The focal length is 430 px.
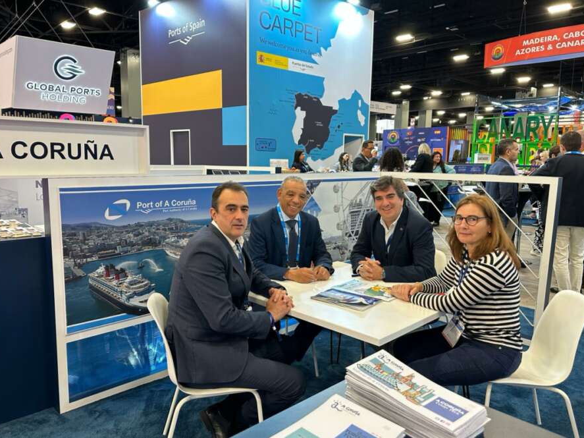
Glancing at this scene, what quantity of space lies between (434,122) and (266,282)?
30142 millimetres

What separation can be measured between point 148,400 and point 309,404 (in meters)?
1.75

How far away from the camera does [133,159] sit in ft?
9.33

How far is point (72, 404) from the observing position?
248 cm

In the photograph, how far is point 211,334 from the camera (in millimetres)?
1829

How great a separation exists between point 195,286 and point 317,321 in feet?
1.75

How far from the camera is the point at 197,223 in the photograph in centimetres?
292

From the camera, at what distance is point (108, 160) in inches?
107

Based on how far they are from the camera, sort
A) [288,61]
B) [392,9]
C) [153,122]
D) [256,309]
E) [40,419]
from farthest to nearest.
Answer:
[392,9], [153,122], [288,61], [256,309], [40,419]

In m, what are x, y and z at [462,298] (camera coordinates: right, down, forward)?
(0.75, 0.35, 1.92)

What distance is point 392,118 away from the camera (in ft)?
78.9

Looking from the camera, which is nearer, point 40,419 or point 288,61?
point 40,419

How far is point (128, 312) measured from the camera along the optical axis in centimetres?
271

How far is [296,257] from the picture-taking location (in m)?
2.80

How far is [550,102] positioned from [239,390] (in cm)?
1044

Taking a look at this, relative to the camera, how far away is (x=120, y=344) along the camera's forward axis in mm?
2717

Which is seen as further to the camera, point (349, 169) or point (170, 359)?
point (349, 169)

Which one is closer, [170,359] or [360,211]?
[170,359]

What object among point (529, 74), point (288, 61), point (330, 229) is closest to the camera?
point (330, 229)

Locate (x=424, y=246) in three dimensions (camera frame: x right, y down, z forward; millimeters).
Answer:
(790, 161, 2583)

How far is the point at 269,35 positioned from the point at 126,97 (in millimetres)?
7025

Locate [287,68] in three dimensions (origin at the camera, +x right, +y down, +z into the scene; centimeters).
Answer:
(-8, -245, 703)

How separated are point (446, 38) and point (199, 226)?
11.7 m
